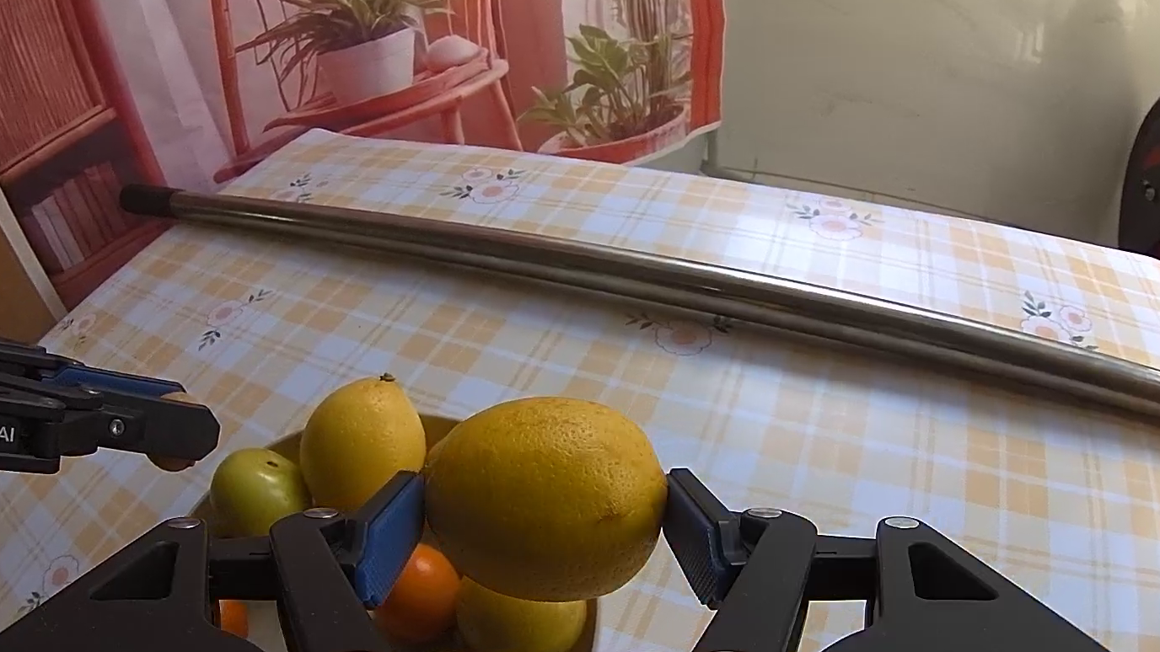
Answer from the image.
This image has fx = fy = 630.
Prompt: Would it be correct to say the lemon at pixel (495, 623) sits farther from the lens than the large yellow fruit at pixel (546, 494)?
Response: yes

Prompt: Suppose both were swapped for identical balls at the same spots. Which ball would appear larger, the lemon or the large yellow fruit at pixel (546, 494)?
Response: the large yellow fruit

